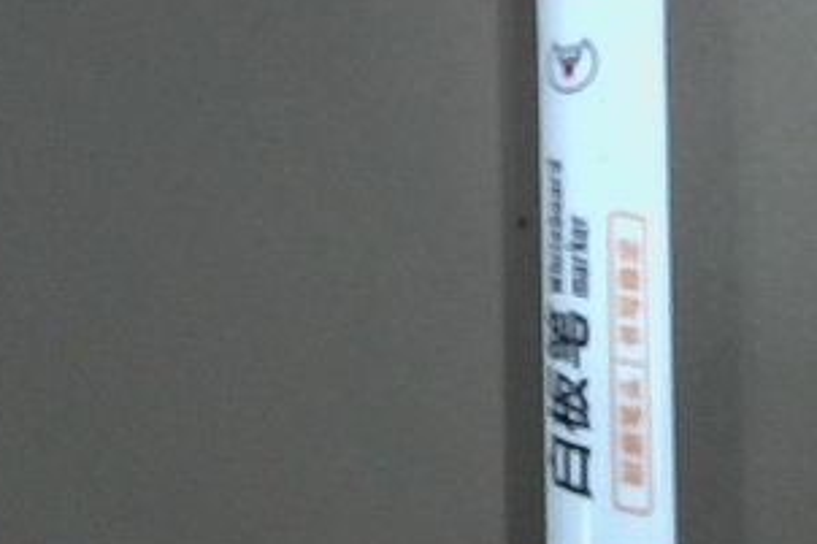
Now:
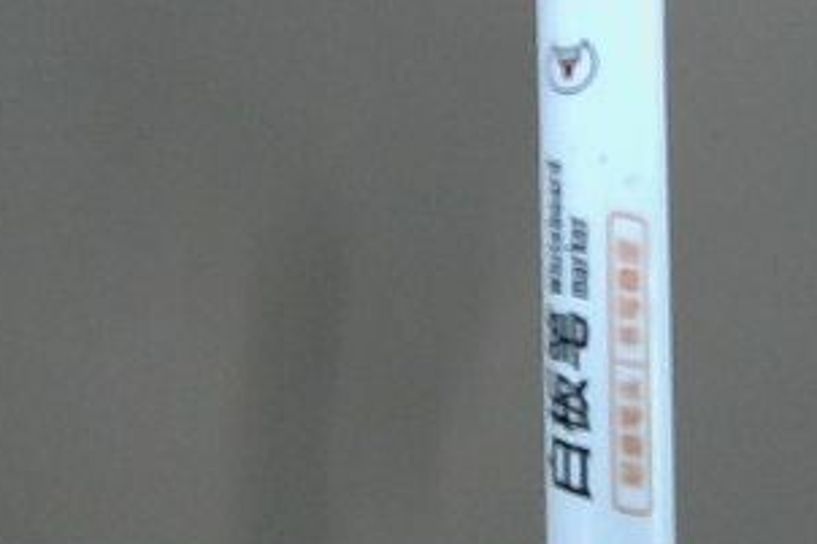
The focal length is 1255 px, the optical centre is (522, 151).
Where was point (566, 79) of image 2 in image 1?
moved
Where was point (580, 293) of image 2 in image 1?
moved
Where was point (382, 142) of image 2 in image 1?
out of view
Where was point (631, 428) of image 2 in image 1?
moved
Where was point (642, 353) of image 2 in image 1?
moved
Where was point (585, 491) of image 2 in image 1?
moved
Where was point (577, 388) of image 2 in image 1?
moved
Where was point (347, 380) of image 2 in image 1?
out of view
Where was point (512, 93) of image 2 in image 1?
out of view
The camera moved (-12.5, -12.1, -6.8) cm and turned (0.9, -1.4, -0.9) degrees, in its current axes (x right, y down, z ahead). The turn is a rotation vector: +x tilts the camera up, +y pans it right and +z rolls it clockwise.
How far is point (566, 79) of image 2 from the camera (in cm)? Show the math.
In image 1: it moved, so can't triangulate
Depth ≈ 13.5 cm
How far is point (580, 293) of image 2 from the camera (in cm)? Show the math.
In image 1: it moved, so can't triangulate
Depth ≈ 13.3 cm
